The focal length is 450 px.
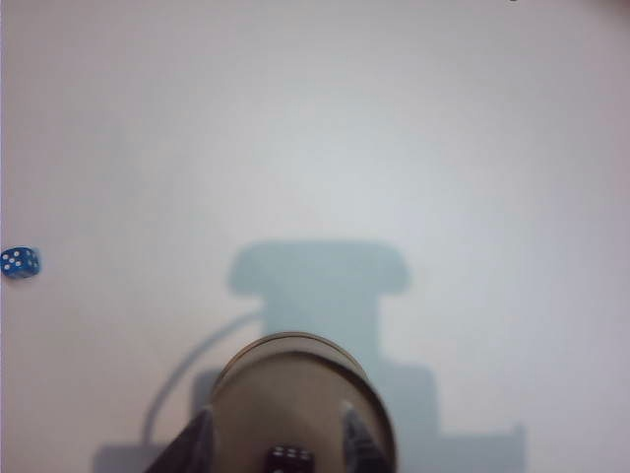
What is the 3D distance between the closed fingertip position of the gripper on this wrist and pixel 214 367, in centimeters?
12.1

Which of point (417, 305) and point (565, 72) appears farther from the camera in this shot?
point (565, 72)

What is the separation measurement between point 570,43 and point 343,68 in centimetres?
14.3

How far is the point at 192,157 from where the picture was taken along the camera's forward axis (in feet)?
0.771

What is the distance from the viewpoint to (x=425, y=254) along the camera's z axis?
23.1cm

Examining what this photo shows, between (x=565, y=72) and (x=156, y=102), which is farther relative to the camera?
(x=565, y=72)

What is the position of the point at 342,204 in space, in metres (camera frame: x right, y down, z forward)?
(0.011, -0.016, 0.235)

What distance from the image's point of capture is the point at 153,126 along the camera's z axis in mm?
238

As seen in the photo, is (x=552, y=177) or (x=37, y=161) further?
(x=552, y=177)

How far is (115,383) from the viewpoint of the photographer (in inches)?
7.96

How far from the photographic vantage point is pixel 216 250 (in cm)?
22.3

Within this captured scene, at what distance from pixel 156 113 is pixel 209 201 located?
2.27 inches

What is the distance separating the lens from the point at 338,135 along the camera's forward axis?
0.246 meters

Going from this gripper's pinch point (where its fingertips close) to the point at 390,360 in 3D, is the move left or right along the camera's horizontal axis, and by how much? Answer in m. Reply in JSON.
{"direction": "right", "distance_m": 0.042}

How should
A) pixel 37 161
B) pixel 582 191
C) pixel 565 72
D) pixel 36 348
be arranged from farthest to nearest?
pixel 565 72 → pixel 582 191 → pixel 37 161 → pixel 36 348

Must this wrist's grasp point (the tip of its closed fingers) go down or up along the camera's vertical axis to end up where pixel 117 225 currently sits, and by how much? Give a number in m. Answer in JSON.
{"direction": "up", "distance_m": 0.042}

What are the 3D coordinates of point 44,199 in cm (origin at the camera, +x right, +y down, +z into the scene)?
(-13.6, -1.8, 22.2)

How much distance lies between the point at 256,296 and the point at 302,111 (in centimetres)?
10.4

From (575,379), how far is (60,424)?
0.786ft

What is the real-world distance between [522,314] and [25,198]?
0.834ft

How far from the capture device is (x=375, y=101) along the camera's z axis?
0.831 feet

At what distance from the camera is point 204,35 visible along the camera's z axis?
256 mm

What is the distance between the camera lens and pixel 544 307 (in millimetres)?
229

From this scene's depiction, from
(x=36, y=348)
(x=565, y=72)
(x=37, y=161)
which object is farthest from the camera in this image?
(x=565, y=72)

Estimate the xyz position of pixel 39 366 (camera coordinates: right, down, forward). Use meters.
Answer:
(-0.126, 0.059, 0.201)

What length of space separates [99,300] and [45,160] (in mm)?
79

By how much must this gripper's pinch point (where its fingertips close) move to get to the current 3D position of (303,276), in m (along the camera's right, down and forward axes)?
(0.000, -0.017, 0.127)
